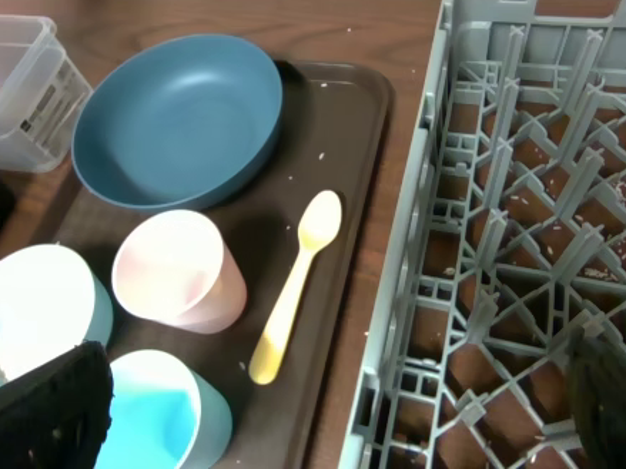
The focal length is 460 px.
direction to move the grey rack near (x=621, y=257) to reach the small light blue cup near (x=170, y=431), left or right: left
Toward the small light blue cup near (x=170, y=431), the pink cup near (x=177, y=275) must move in the image in this vertical direction: down.
The vertical direction in the picture that takes the small light blue cup near (x=170, y=431) to the grey rack near (x=621, y=257) is up.
In order to be centred horizontally, the pink cup near (x=177, y=275) would have to be shifted to the right.
